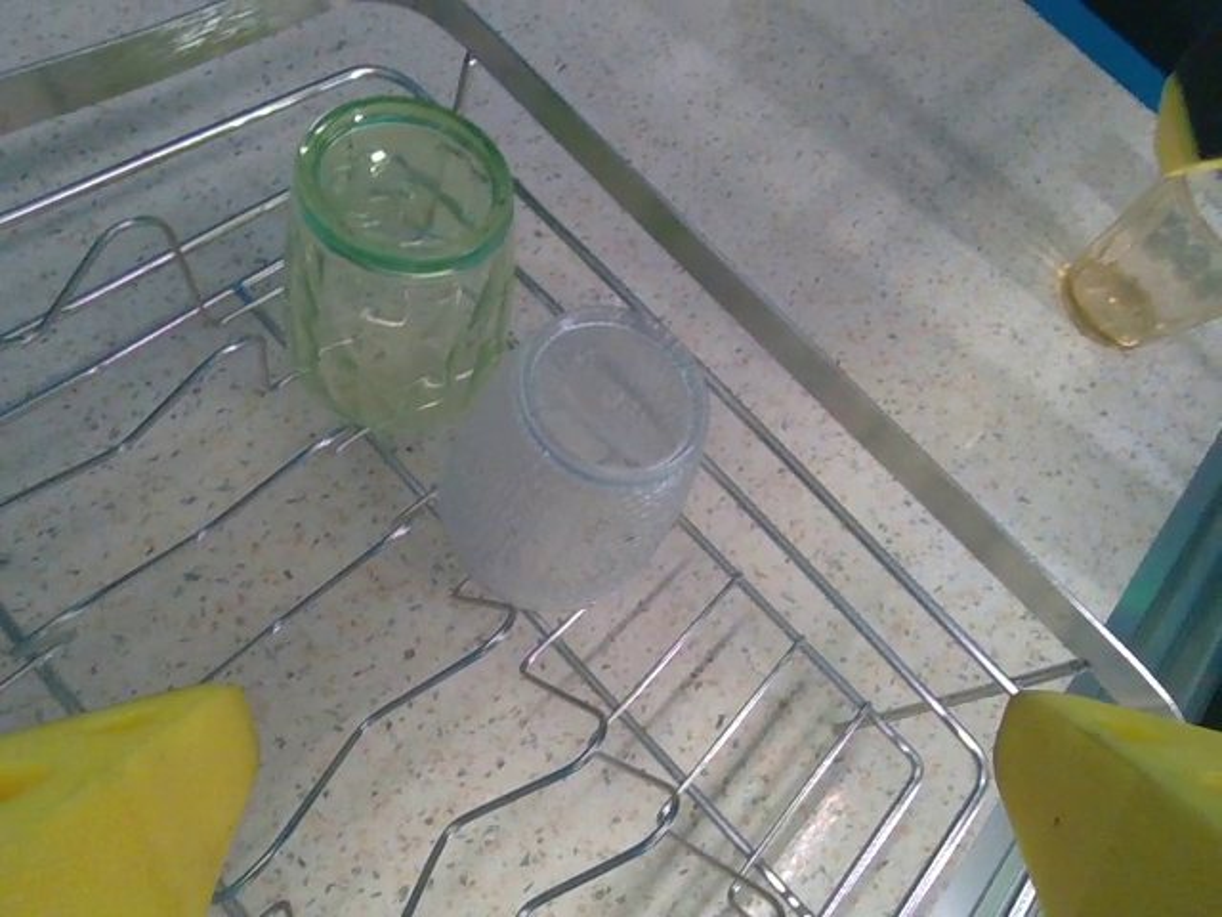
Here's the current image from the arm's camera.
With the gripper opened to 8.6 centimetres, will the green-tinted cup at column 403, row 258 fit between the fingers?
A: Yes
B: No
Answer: A
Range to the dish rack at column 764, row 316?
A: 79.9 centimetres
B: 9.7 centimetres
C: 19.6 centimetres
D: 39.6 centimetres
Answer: C
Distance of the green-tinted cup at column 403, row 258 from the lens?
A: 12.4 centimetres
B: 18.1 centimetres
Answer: B
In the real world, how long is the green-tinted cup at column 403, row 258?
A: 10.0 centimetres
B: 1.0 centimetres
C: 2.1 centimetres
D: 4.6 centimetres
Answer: A
